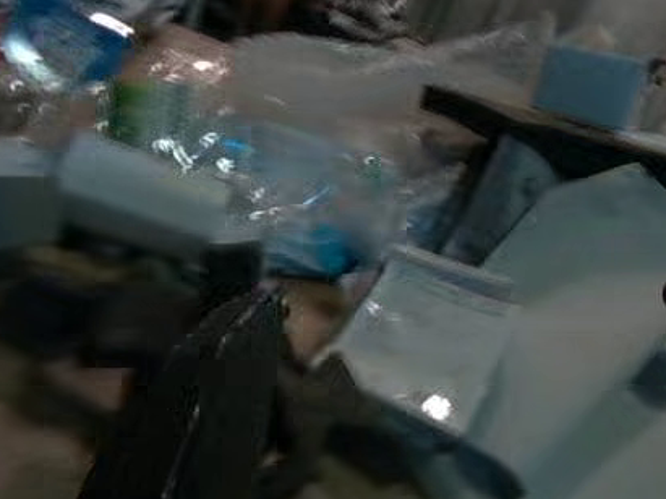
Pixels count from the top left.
**What is the depth value of the point at (x=342, y=263)?**
16.3 in.

**What is the depth value of the point at (x=99, y=498)?**
2.8 in.

**how far away is the point at (x=446, y=384) from the point at (x=145, y=457)**
9.4 in.

**whether the point at (x=145, y=457) is farther from the viewer than the point at (x=454, y=310)**
No.

**Depth check: which is nearer the camera, the point at (x=331, y=128) or the point at (x=446, y=384)?**
The point at (x=446, y=384).

